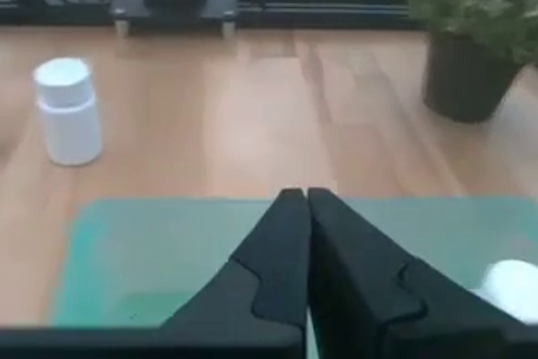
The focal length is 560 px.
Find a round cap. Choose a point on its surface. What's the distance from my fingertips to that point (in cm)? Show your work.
Where the fingertips would meet: pixel (308, 228), depth ≈ 10.9 cm
Round cap: pixel (63, 75), depth ≈ 37.0 cm
Ahead = object depth − fingertip depth = 37.0 − 10.9 = 26.1 cm
Right of the fingertips ≈ -13.8 cm
Down from the fingertips ≈ -5.7 cm
Total distance = √(ahead² + right² + down²) = √(26.1² + (-13.8)² + (-5.7)²) = 30.1 cm
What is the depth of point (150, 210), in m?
0.29
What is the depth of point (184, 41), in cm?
55.6
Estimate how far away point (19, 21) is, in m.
0.56
